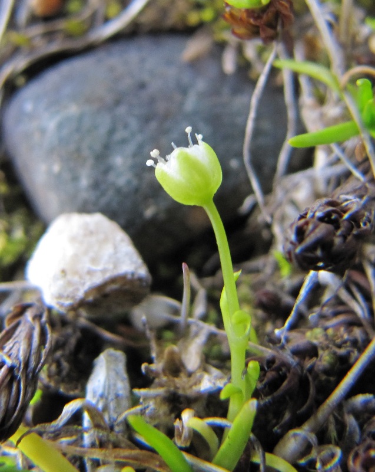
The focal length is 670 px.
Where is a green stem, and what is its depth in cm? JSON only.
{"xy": [228, 314], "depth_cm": 2.6}
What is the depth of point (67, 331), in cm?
3.4
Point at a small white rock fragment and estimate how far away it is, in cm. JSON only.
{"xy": [88, 266], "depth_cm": 3.3}
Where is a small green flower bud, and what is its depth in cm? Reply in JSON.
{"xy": [189, 172], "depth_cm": 2.5}
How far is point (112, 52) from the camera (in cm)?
4.2
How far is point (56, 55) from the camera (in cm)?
4.4
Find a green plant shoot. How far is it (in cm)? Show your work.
Pixel: (201, 190)
Edges: (186, 129), (248, 398)
Span in pixels = √((248 - 186)² + (398 - 129)²) = 276 px
True span ≈ 1.1 cm
Distance from the camera = focal length × true span / span in pixels = 670 × 1.1 / 276 = 2.7 cm
